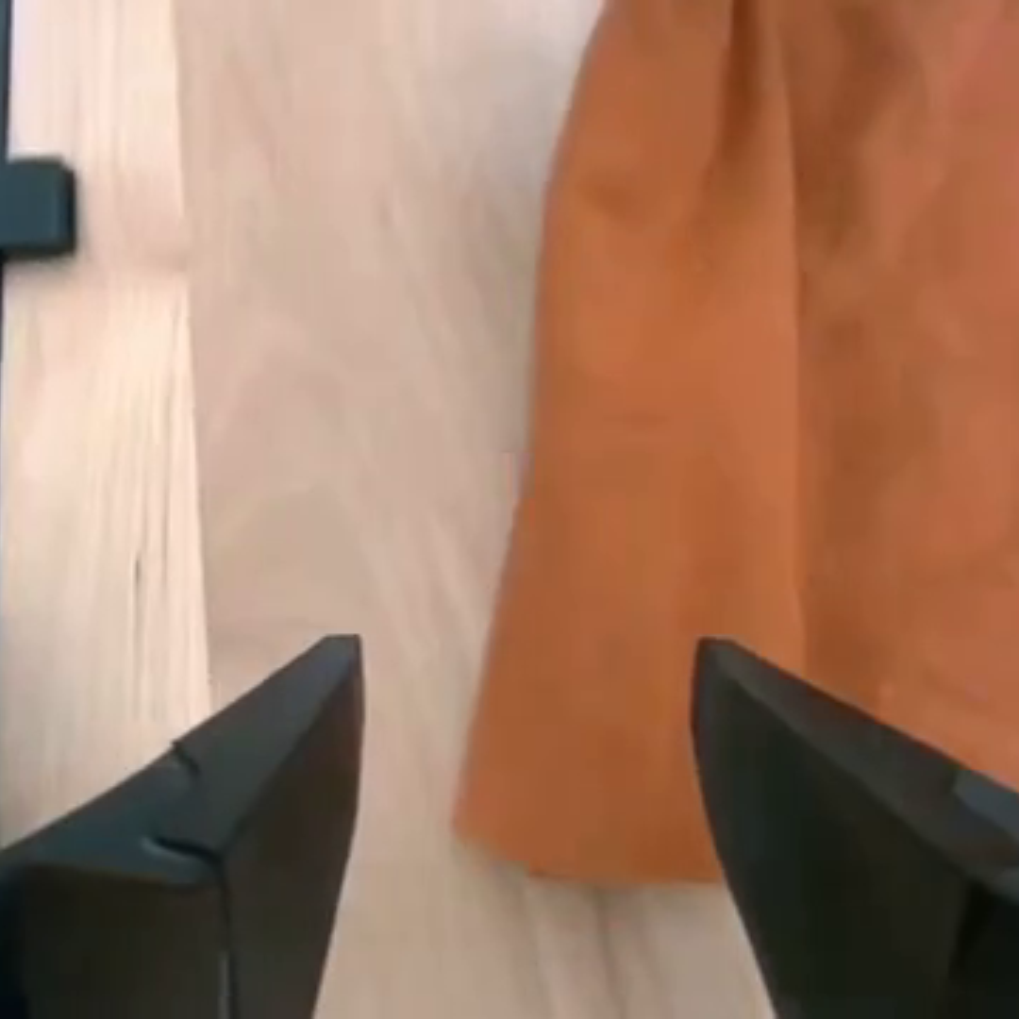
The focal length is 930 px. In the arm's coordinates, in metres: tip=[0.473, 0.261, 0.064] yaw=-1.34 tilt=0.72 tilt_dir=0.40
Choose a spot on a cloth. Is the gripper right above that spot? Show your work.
Cloth: at (943, 383)
Spot straight below the gripper: (556, 733)
Error right in the image ≈ 0.081 m
Error up in the image ≈ 0.070 m
Image right, in the arm's axes = (cos(yaw), sin(yaw)) = (cos(-1.34), sin(-1.34)) = (0.229, -0.973)
Image up, in the arm's axes = (-sin(yaw), cos(yaw)) = (0.973, 0.229)
Move = error right × image right + error up × image up = 0.081 × (0.229, -0.973) + 0.070 × (0.973, 0.229) = (0.087, -0.063) m
Goal = tip + move = (0.473, 0.261) + (0.087, -0.063) = (0.560, 0.198) m
Length of the move = √(0.087² + (-0.063)²) = 0.107 m
Lined up (within 0.02 m)? 0.107 ≥ 0.02, so no
